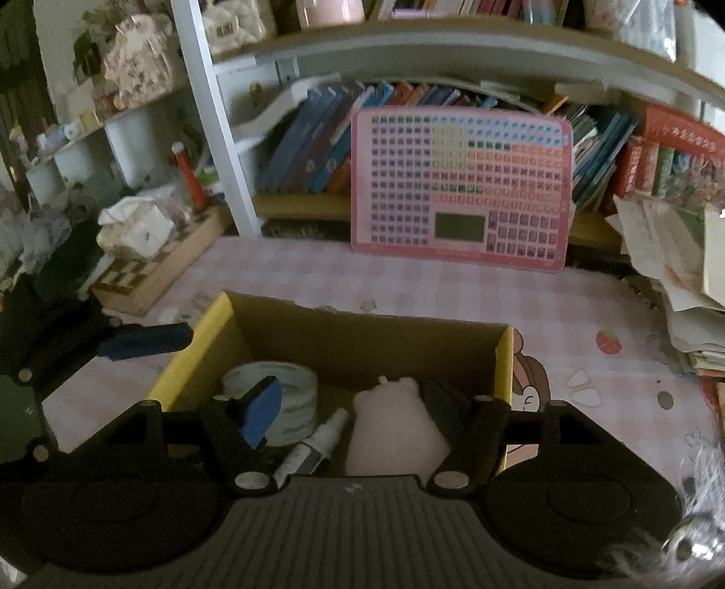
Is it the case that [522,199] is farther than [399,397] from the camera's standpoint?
Yes

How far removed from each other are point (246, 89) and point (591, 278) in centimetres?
66.8

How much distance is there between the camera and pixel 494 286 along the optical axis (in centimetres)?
41.3

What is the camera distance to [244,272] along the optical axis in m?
0.514

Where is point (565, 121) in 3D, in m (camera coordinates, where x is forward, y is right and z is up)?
(0.341, 0.290, 0.243)

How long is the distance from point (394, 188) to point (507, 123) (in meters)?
0.188

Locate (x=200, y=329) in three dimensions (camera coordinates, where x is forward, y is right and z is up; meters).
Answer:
(0.260, -0.123, -0.023)

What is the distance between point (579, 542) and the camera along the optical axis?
34 mm

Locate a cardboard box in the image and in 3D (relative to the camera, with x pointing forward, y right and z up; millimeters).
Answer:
(363,335), at (264, 10, -27)

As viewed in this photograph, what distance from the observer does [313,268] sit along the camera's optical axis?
493 mm

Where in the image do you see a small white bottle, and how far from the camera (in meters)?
(317, 444), 0.260 meters

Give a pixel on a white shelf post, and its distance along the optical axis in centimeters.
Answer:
[218, 136], 47.2 centimeters

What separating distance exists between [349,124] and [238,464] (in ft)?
1.731

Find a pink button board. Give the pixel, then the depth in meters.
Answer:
[458,190], 0.428 meters

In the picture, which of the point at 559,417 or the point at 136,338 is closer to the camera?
the point at 559,417

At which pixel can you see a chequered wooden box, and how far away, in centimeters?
(150, 272), 47.5 centimeters

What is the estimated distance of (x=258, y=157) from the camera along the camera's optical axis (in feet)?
1.900

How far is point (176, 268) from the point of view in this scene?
0.526m

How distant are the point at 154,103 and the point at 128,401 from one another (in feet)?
2.630

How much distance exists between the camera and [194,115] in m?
0.770

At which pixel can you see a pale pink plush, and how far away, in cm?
(390,431), 22.2 cm

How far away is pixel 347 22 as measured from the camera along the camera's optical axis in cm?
31.8
